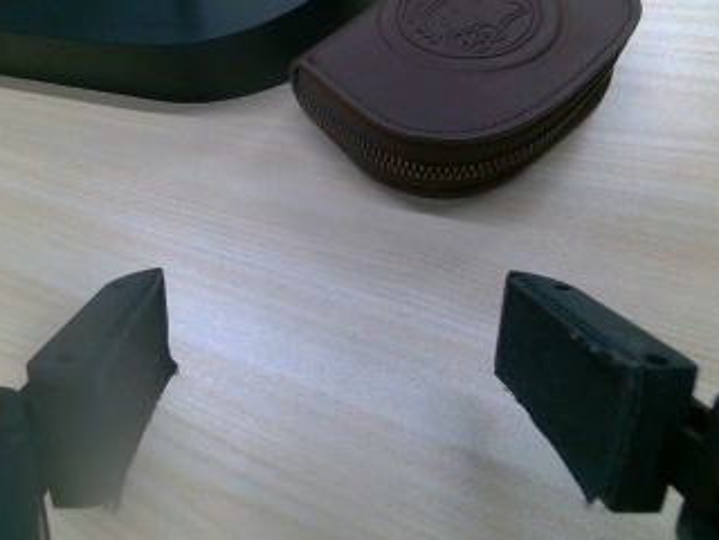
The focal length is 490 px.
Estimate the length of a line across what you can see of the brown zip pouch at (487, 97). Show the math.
True size ≈ 10.4 cm
Opposite edges: (297, 97), (601, 97)
Apparent size = 601 - 297 = 304 px
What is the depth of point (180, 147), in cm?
20.1
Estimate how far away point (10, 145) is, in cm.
22.4
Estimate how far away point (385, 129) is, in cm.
14.9
